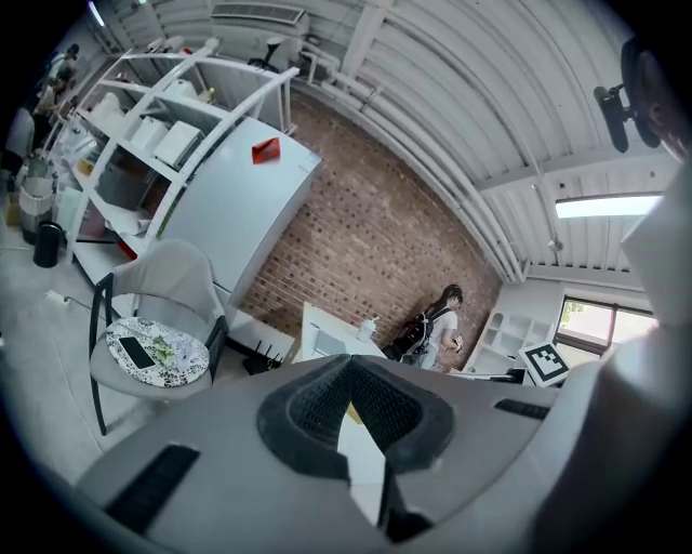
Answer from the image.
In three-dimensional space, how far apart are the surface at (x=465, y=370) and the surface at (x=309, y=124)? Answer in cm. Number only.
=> 408
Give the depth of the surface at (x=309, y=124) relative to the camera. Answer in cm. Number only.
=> 127
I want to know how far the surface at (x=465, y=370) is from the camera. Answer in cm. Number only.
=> 223
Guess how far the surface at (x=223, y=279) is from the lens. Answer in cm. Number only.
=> 70
